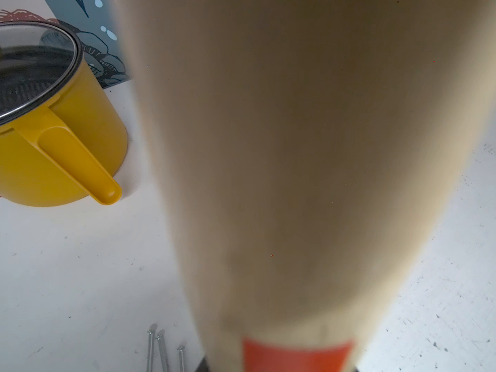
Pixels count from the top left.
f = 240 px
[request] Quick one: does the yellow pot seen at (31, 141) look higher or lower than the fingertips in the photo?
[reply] higher
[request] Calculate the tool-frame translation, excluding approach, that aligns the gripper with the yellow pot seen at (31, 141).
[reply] left by 19.8 centimeters; up by 4.2 centimeters
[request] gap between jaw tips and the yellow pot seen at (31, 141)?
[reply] approximately 24.0 centimeters
